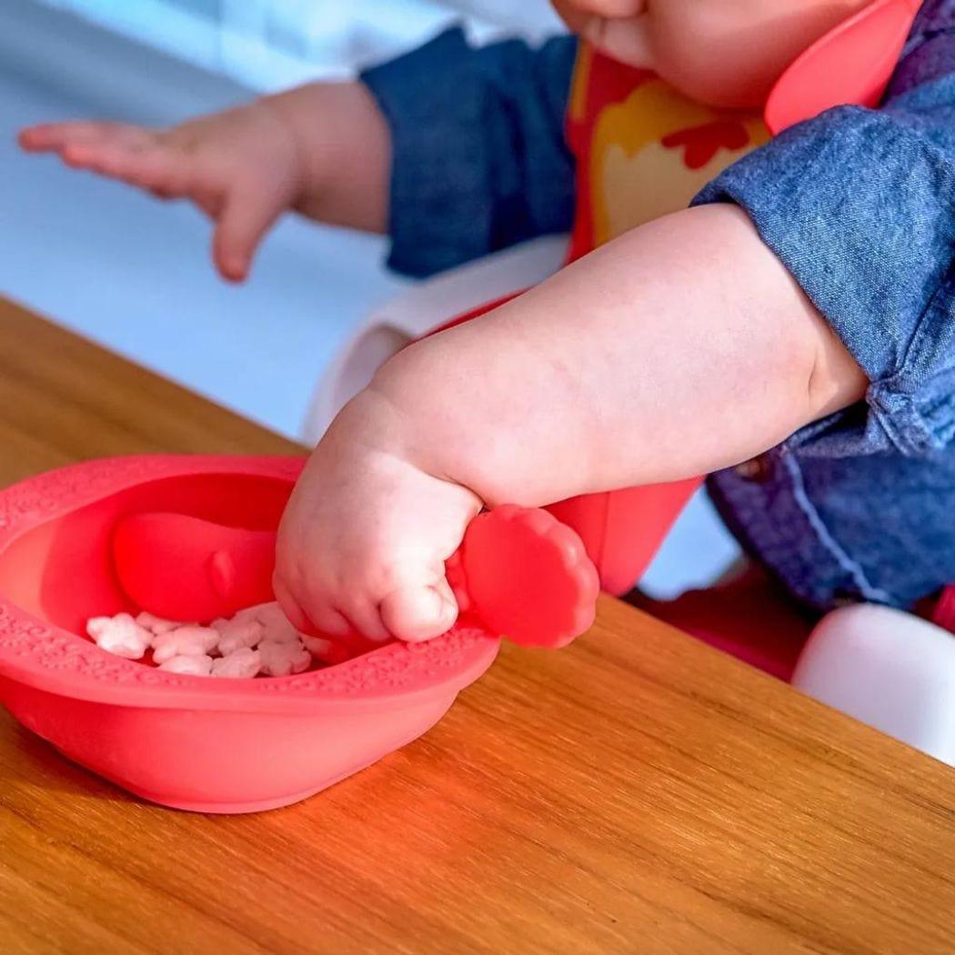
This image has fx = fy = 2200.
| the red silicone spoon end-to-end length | 12.5 cm |
